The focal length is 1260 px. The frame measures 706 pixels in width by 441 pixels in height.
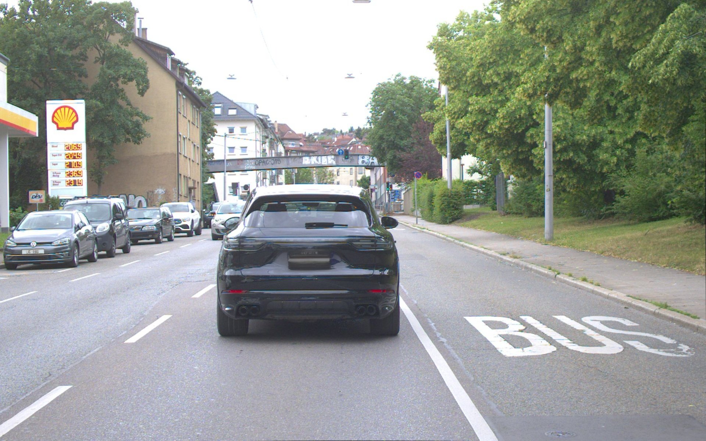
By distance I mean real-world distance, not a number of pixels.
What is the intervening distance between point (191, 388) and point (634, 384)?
3.61 metres

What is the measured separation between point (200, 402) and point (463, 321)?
22.1ft

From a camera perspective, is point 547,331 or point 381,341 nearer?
point 381,341

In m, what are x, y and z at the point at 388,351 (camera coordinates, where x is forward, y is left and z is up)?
(12.58, -0.38, -1.34)

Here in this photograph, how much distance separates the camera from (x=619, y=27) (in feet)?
96.0

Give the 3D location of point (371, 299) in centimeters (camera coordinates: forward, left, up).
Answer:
(1261, -21, -83)

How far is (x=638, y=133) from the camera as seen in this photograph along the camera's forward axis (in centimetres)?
3944

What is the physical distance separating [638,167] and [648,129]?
4.63 feet

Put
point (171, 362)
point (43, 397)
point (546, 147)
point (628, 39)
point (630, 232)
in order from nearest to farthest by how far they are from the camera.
point (43, 397) < point (171, 362) < point (628, 39) < point (630, 232) < point (546, 147)

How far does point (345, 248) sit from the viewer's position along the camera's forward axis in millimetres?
12586

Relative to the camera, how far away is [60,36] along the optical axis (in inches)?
3140

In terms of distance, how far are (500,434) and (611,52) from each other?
22.0 m

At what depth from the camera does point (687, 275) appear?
2142 centimetres

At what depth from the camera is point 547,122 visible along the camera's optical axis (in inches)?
1634

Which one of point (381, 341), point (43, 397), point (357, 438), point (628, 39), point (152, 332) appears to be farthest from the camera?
point (628, 39)

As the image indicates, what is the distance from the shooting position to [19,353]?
12.9 meters

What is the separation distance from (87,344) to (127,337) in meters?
0.50

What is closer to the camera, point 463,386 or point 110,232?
point 463,386

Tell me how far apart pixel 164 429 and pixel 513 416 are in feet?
8.02

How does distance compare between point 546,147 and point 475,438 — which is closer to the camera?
point 475,438

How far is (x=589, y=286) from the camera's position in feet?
68.4

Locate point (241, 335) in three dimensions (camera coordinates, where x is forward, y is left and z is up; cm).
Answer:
(1320, 114, -124)

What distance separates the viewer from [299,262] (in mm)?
12582
